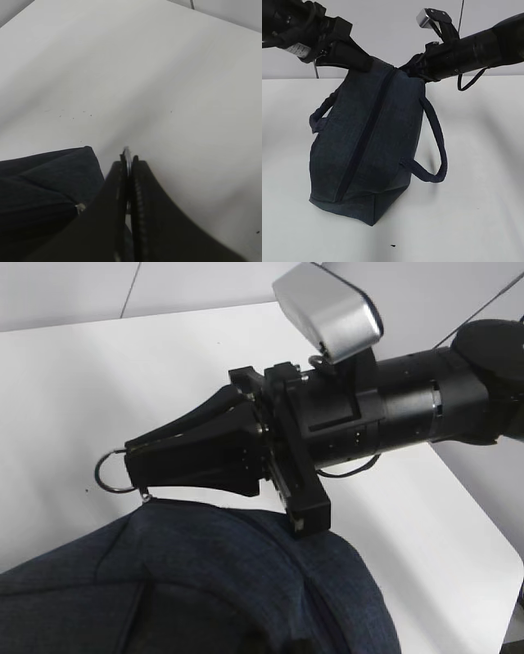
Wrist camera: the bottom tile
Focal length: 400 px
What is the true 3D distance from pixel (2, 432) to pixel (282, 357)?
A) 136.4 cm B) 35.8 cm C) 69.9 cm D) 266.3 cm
B
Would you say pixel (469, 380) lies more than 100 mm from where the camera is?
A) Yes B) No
A
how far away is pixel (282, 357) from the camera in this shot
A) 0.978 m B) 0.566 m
B
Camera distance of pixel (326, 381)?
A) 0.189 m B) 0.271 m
A
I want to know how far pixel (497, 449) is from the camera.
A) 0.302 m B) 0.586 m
B
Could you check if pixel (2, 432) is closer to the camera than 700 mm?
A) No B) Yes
B
